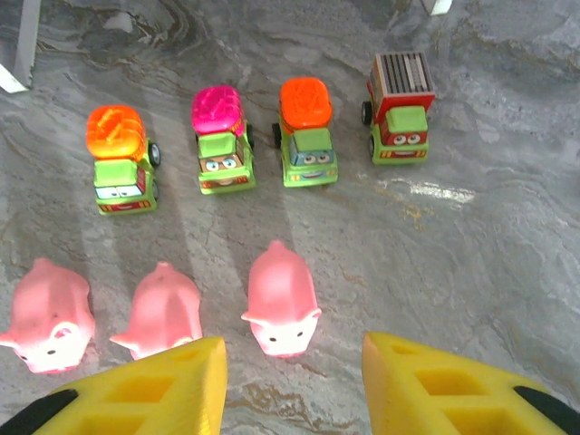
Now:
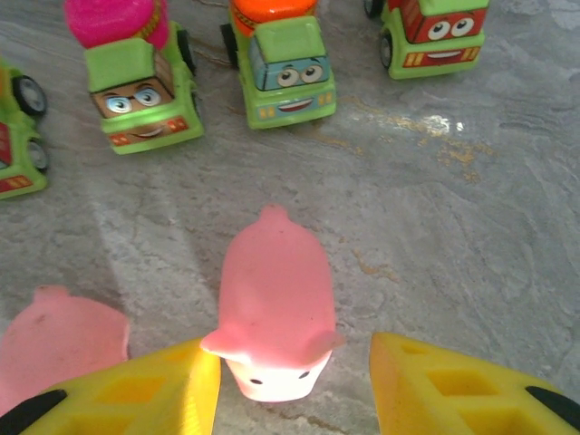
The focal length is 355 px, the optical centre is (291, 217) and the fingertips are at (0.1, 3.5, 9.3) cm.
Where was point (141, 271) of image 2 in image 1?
[208, 265]
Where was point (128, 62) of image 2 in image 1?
[223, 145]
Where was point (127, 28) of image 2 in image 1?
[224, 127]
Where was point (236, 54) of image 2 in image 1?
[280, 142]
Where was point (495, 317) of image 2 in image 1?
[425, 315]
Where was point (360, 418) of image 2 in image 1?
[335, 368]
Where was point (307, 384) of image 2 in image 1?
[303, 343]
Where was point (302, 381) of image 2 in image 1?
[299, 338]
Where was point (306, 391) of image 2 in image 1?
[303, 348]
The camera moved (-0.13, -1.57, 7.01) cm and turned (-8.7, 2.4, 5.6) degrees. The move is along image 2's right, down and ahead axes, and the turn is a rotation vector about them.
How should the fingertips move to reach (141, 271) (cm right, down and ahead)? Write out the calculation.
Match in image 1: (208, 265)
Lens distortion: small
Without the rotation = (208, 265) rotated by (8.7, -2.4, -5.6) degrees = (196, 220)
Parallax in x = 196 − 141 = 55 px
Pixels from centre = 196 − 291 = -95 px
Depth = (focal length × move right − pixels from centre × move ahead) / parallax = (355 × (-0.13) − (-95) × 7.01) / 55 = (-46.15 − (-665.95)) / 55 = 619.8 / 55 = 11.3 cm
Right of the camera = (x − centre x) × depth / focal length = (141 − 291) × 11.3 / 355 = -4.8 cm
Down from the camera = (y − centre y) × depth / focal length = (271 − 217) × 11.3 / 355 = 1.7 cm
From the fingertips = (right, down, depth) − fingertips = (-4.8, 1.7, 11.3) − (0.1, 3.5, 9.3) = (-4.9, -1.8, 2.0) cm
Between the fingers? no
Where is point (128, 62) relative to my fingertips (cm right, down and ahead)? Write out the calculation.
Match in image 1: (223, 145)
Lens distortion: small
Without the rotation = (223, 145) rotated by (8.7, -2.4, -5.6) degrees = (194, 94)
Parallax in x = 194 − 128 = 66 px
Pixels from centre = 194 − 291 = -97 px
Depth = (focal length × move right − pixels from centre × move ahead) / parallax = (355 × (-0.13) − (-97) × 7.01) / 66 = (-46.15 − (-679.97)) / 66 = 633.82 / 66 = 9.6 cm
Right of the camera = (x − centre x) × depth / focal length = (128 − 291) × 9.6 / 355 = -4.4 cm
Down from the camera = (y − centre y) × depth / focal length = (62 − 217) × 9.6 / 355 = -4.2 cm
From the fingertips = (right, down, depth) − fingertips = (-4.4, -4.2, 9.6) − (0.1, 3.5, 9.3) = (-4.5, -7.7, 0.3) cm
Between the fingers? no
